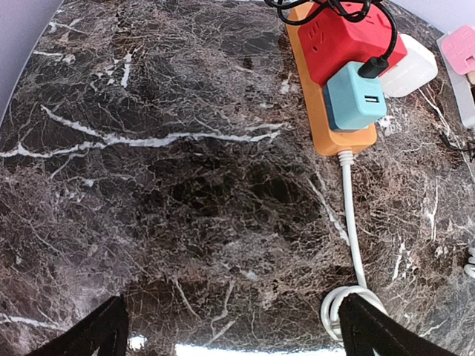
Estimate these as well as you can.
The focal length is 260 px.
Q1. A graduated filter darkens the photo progressively toward its bottom edge. Which of the orange USB power strip or the white adapter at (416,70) gets darkened more?
A: the orange USB power strip
B: the white adapter
A1. A

Q2. Shifting the white adapter which way, left or right in the camera view, would widen the horizontal gap between it and the red cube socket?
A: left
B: right
A2. B

Q3. Viewing this photo on a small screen that starts at the top and scrolls down, which of the orange USB power strip or the white adapter comes into view first?
A: the white adapter
B: the orange USB power strip
A3. A

Q4. From the camera's viewpoint, should the red cube socket be moved right or left to close the sideways gap to the white adapter?
A: left
B: right
A4. B

Q5. Would a rightward sideways sweep of the gripper, in the camera's view, be the direction that could clip the orange USB power strip?
A: no
B: yes
A5. B

Q6. In the camera view, is neither 'the gripper is right of the teal plug' nor 'the teal plug is left of the gripper' false?
A: yes
B: no
A6. B

